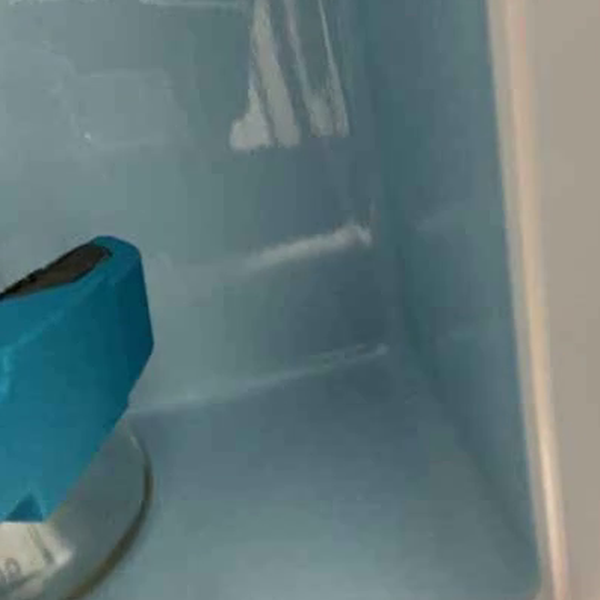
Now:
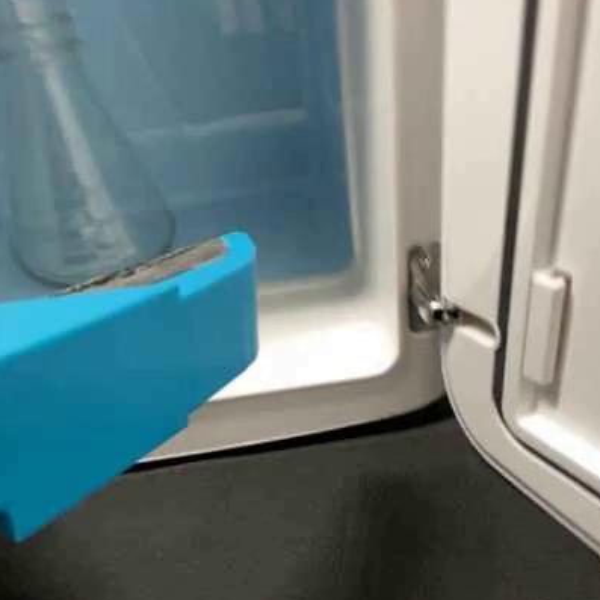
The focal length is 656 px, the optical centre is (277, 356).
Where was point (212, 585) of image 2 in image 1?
out of view
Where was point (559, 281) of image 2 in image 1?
out of view
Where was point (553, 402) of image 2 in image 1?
out of view
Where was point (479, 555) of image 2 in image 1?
out of view
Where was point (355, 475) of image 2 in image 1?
out of view
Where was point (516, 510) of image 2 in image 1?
out of view
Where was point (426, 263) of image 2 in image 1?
out of view
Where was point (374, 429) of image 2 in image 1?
out of view
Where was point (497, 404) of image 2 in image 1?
out of view
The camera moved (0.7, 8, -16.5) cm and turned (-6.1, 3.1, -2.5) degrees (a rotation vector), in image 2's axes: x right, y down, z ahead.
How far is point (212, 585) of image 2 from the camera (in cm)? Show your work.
Same point in image 1: out of view, so can't triangulate
Depth ≈ 21.2 cm
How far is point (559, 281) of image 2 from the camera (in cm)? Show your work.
Same point in image 1: out of view, so can't triangulate
Depth ≈ 17.8 cm
